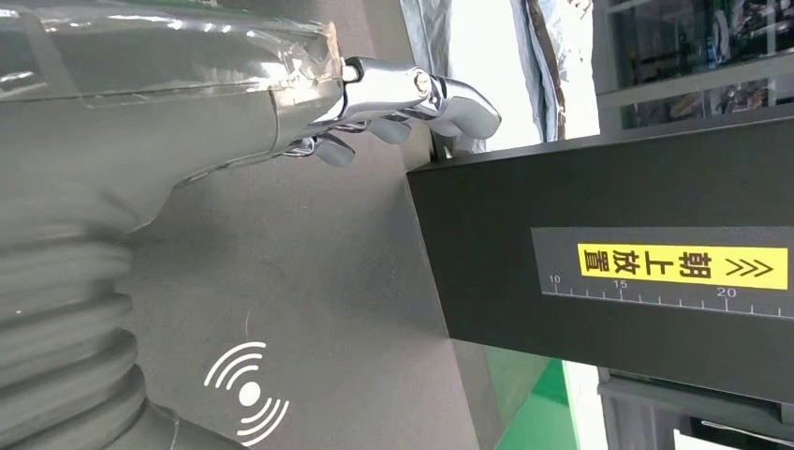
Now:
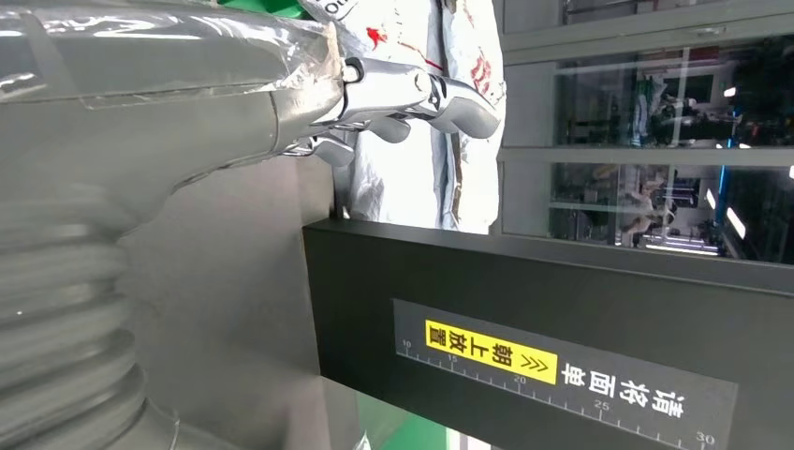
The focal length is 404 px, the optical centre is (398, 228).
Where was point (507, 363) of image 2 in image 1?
[705, 274]
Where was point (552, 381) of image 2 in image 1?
[783, 285]
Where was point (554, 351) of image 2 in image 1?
[777, 243]
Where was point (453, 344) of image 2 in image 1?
[620, 266]
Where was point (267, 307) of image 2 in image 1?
[384, 264]
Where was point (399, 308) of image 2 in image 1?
[540, 239]
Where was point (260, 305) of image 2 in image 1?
[378, 262]
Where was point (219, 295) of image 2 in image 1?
[336, 253]
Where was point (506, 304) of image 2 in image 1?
[695, 197]
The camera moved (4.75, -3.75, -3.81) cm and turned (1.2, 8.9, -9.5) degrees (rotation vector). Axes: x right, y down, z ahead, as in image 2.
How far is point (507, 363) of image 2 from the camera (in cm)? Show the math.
In image 1: (705, 274)
Lens distortion: small
Corrected for the turn = (705, 274) rotated by (-1.2, -8.9, 9.5) degrees = (606, 319)
Parallax in x = 606 − 507 = 99 px
Pixels from centre = 606 − 398 = 208 px
Depth = (focal length × move right − pixels from centre × move ahead) ÷ parallax = (404 × 4.75 − 208 × (-3.81)) ÷ 99 = (1919 − (-792.48)) ÷ 99 = 2711.48 ÷ 99 = 27.4 cm
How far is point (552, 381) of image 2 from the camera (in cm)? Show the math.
In image 1: (783, 285)
Lens distortion: small
Corrected for the turn = (783, 285) rotated by (-1.2, -8.9, 9.5) degrees = (667, 337)
Parallax in x = 667 − 552 = 115 px
Pixels from centre = 667 − 398 = 269 px
Depth = (focal length × move right − pixels from centre × move ahead) ÷ parallax = (404 × 4.75 − 269 × (-3.81)) ÷ 115 = (1919 − (-1024.89)) ÷ 115 = 2943.89 ÷ 115 = 25.6 cm
